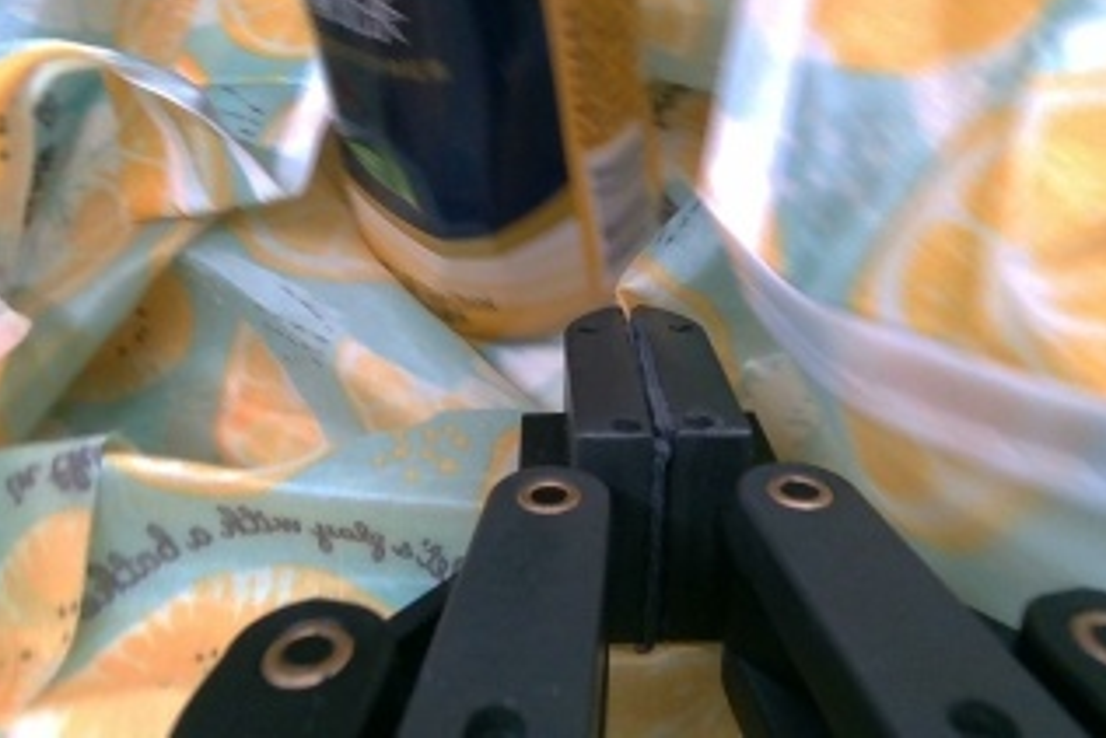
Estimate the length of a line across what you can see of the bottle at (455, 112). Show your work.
True size ≈ 4.8 cm
Edges: (336, 122), (647, 98)
Size in the image = √((647 - 336)² + (122 - 98)²) = 312 px
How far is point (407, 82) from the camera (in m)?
0.10
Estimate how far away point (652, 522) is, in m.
0.08
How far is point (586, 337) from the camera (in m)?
0.10
